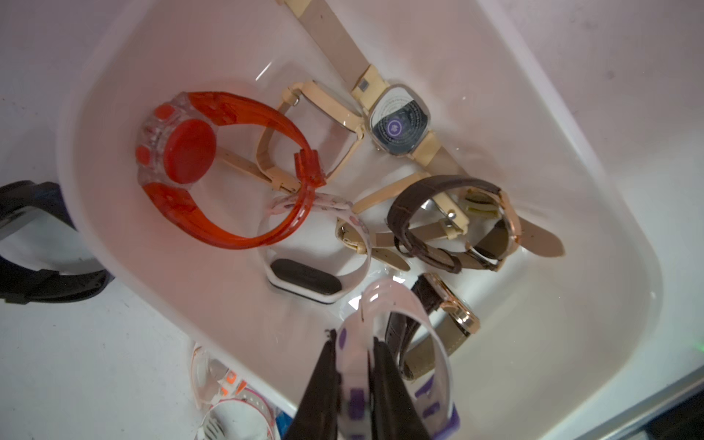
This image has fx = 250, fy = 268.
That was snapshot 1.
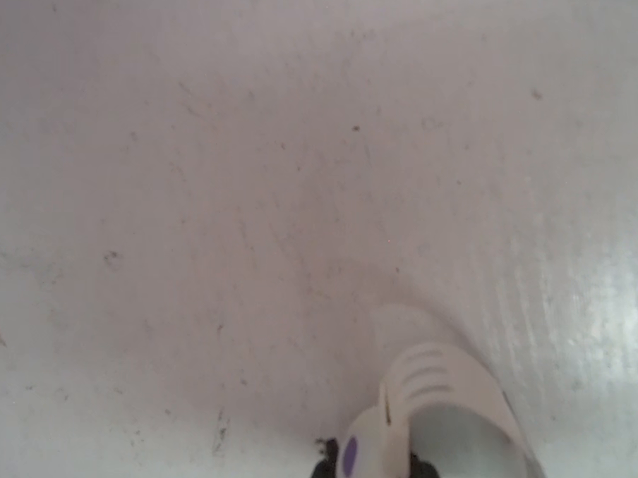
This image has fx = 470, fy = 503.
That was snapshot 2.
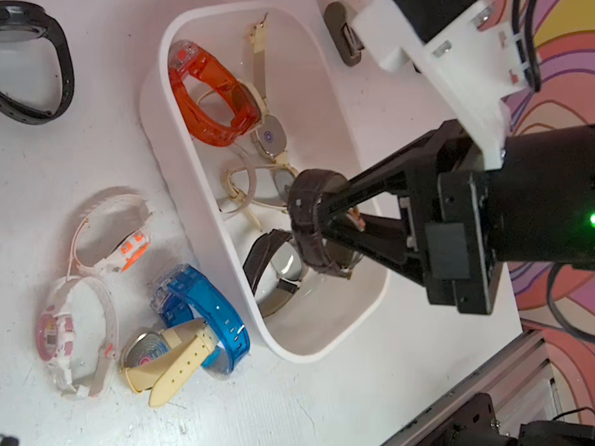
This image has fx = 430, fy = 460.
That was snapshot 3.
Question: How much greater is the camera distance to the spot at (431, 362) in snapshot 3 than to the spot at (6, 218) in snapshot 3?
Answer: Around 291 millimetres deeper.

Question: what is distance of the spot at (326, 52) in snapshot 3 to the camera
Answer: The depth is 485 millimetres.

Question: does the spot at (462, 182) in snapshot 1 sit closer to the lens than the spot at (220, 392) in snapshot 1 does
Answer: Yes

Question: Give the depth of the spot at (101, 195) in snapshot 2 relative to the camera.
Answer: It's roughly 100 millimetres from the lens.

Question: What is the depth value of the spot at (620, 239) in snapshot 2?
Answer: Maybe 74 millimetres.

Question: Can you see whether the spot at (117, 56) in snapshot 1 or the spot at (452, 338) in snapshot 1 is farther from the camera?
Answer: It would be the spot at (452, 338) in snapshot 1.

